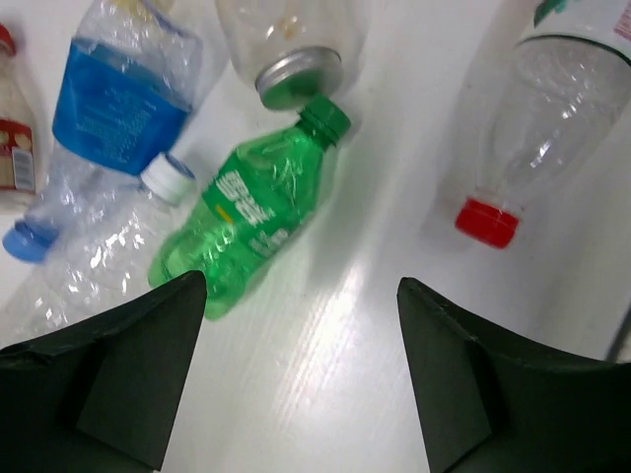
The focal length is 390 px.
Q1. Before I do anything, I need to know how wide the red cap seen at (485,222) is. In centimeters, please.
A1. 2 cm

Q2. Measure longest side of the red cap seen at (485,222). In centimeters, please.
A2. 3 cm

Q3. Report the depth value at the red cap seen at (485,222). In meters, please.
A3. 0.21 m

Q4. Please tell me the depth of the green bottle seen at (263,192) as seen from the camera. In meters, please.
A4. 0.22 m

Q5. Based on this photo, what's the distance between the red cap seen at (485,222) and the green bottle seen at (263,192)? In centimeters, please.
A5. 12 cm

